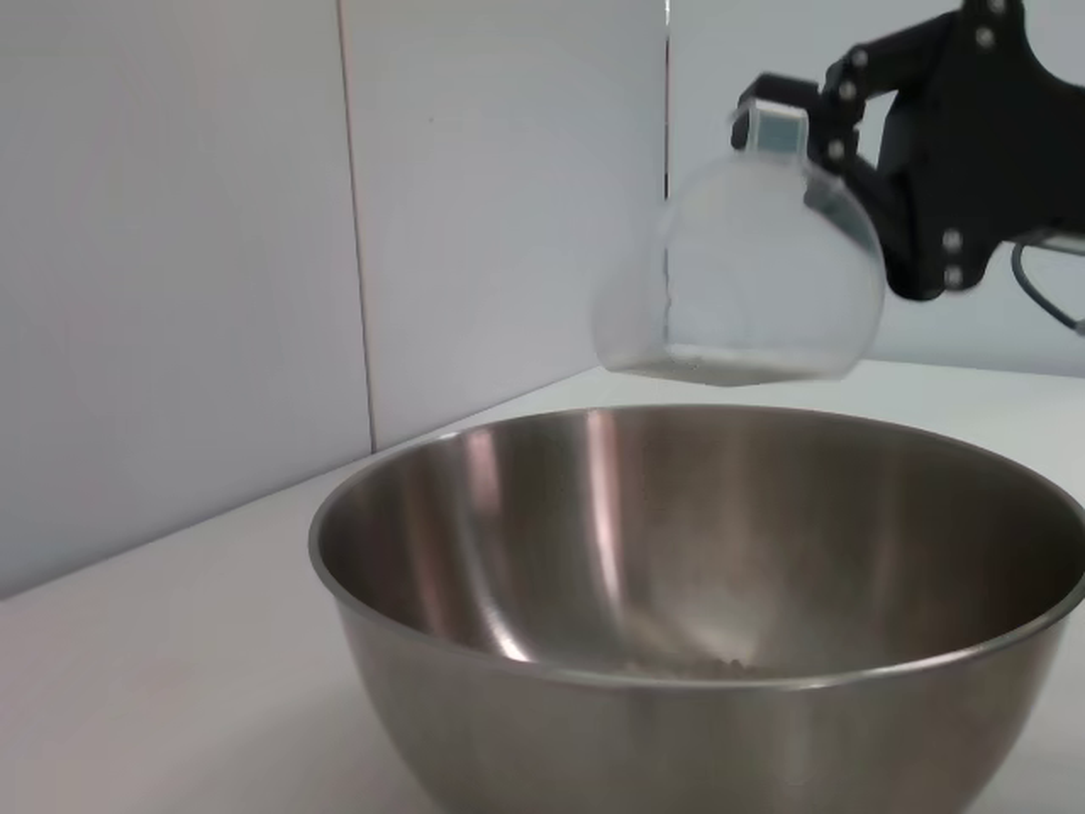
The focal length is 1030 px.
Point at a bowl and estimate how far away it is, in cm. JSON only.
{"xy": [638, 609], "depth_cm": 40.7}
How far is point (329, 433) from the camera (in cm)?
64.2
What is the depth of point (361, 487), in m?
0.34
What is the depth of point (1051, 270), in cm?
78.9
